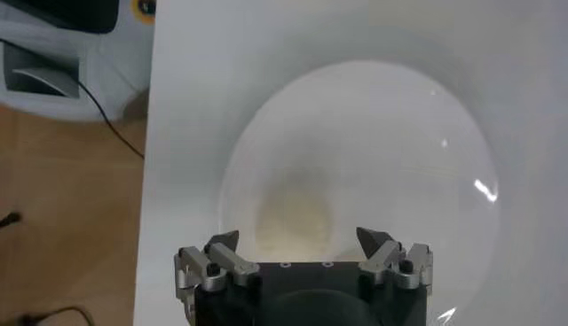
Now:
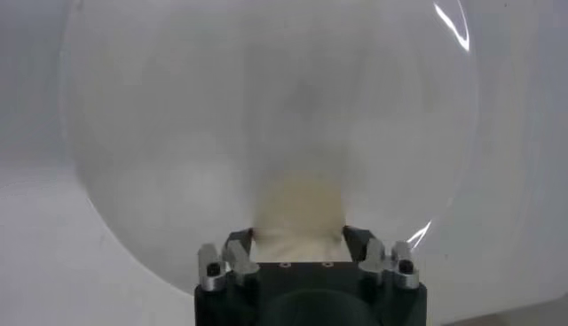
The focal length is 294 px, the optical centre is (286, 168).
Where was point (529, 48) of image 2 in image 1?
[540, 170]
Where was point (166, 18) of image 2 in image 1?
[286, 142]
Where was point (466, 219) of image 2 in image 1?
[490, 301]
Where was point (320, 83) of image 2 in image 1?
[381, 188]
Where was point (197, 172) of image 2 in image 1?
[290, 244]
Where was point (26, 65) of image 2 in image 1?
[197, 165]
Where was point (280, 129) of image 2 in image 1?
[350, 218]
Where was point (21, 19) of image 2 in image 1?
[201, 138]
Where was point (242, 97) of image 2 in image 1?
[327, 194]
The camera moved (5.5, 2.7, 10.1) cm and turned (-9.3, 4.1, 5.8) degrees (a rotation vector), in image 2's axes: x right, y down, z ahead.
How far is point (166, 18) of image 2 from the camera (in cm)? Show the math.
Same point in image 1: (286, 142)
Lens distortion: small
Corrected for the turn = (286, 142) rotated by (9.3, -4.1, -5.8) degrees = (259, 94)
Shift in x = 259 - 166 = 93 px
Pixels from centre = 259 - 286 = -27 px
Depth = (focal length * move right - pixels from centre * move ahead) / shift = (294 * 5.5 - (-27) * 10.1) / 93 = (1617 - (-272.7)) / 93 = 1889.7 / 93 = 20.3 cm
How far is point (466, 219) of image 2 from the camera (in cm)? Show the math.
Same point in image 1: (490, 301)
Lens distortion: small
Corrected for the turn = (490, 301) rotated by (9.3, -4.1, -5.8) degrees = (460, 225)
Shift in x = 460 - 466 = -6 px, too small to triangulate
Depth ~ 29.8 cm
